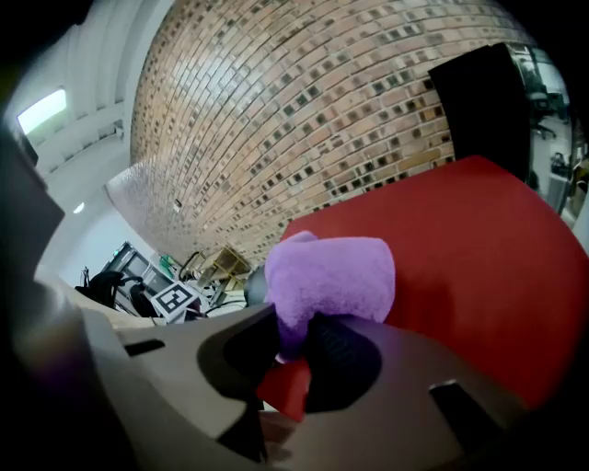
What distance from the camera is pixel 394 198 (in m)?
0.344

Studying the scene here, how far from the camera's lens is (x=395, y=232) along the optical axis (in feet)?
0.887

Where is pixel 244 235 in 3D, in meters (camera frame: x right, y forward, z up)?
(-0.479, 1.315, -0.031)

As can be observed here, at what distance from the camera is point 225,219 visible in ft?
4.020

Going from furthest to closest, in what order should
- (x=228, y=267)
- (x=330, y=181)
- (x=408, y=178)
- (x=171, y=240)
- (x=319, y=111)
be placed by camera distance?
(x=171, y=240) > (x=228, y=267) > (x=330, y=181) > (x=319, y=111) > (x=408, y=178)

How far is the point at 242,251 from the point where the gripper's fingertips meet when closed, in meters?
1.569

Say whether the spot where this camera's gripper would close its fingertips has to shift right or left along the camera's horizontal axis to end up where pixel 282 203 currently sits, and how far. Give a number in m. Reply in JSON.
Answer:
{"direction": "left", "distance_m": 0.067}

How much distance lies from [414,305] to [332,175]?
66.9cm

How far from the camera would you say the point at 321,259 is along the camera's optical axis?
3.76 inches

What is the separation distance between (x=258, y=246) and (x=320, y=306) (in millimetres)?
1338

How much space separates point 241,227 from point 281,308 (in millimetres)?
1242

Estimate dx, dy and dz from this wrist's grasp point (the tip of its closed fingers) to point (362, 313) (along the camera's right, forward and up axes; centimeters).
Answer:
(5.4, -2.6, -0.2)

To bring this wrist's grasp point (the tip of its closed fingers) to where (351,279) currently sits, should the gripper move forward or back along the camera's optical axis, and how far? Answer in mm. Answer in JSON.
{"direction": "back", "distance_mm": 20}

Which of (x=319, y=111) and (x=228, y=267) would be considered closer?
(x=319, y=111)

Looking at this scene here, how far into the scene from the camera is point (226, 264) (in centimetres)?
150.3

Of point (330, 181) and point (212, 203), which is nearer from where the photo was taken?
point (330, 181)

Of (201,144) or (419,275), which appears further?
(201,144)

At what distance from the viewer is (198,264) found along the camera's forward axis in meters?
1.864

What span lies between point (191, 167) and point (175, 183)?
415 millimetres

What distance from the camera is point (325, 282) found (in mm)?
86

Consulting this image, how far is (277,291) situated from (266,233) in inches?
43.58

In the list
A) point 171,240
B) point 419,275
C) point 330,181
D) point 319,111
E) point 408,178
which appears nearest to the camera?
point 419,275

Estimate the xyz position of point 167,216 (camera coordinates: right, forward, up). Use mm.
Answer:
(-1928, 1676, 248)

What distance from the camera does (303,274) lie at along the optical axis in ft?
0.301

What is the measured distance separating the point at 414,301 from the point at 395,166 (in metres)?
0.644

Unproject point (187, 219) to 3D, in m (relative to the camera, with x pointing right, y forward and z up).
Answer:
(-1.327, 1.485, 0.168)

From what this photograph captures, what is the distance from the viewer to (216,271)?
1.609 meters
